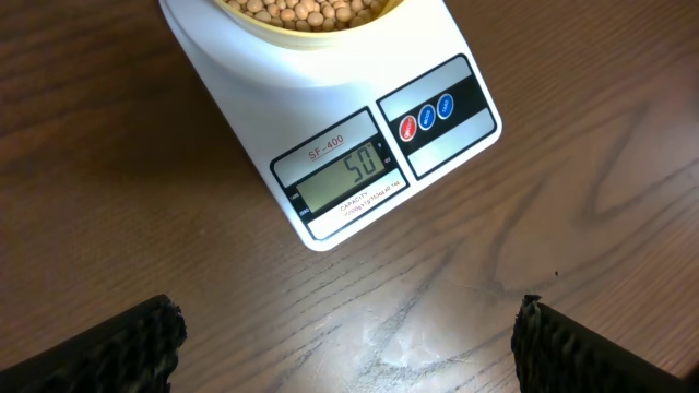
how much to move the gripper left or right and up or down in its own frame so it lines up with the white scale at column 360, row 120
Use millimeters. 5 mm right; 21 mm up
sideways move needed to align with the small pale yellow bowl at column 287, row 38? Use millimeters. 28 mm left
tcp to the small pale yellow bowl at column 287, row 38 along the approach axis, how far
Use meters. ~0.103 m
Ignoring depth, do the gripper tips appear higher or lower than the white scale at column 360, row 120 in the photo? lower
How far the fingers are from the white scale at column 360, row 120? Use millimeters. ~138 mm
